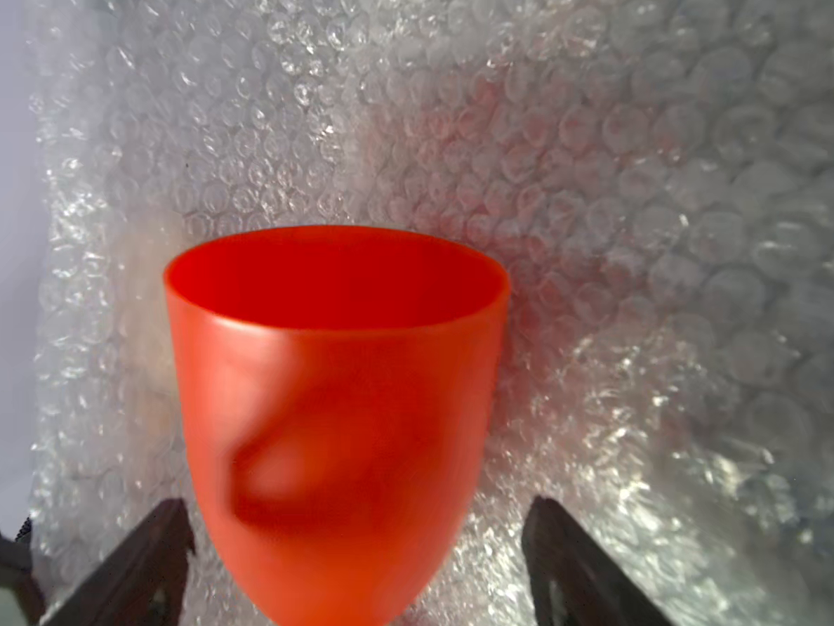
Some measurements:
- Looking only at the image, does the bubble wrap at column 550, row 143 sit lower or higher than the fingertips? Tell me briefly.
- The bubble wrap at column 550, row 143 is higher in the image.
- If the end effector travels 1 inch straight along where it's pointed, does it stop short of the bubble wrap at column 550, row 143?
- yes
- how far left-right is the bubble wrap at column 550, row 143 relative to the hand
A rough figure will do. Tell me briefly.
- 2 inches to the right, approximately.
